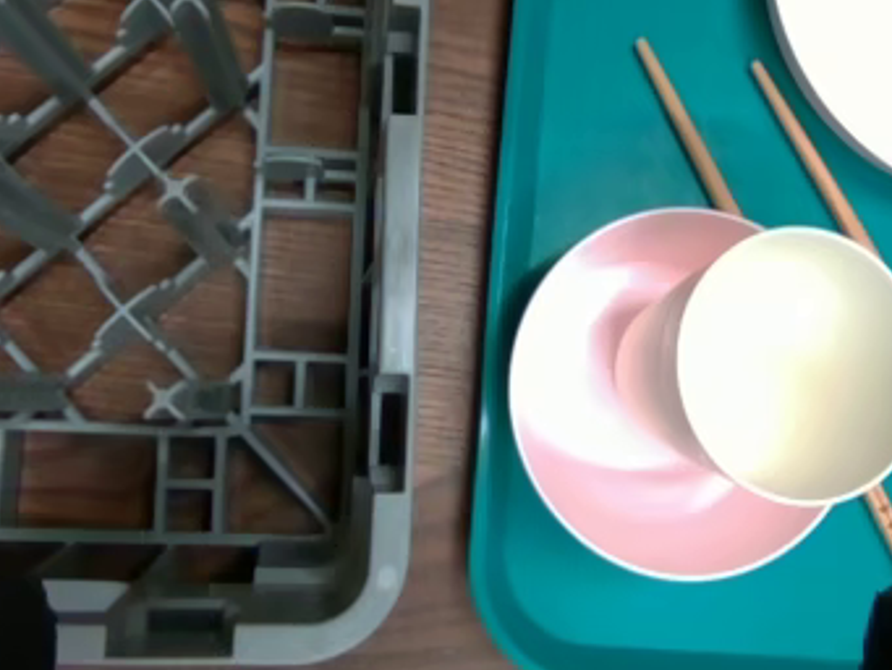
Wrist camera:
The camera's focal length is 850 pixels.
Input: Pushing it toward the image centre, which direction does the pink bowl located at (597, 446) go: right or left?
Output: left
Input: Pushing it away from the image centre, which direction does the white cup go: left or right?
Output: right
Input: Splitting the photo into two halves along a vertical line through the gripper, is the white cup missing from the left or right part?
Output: left
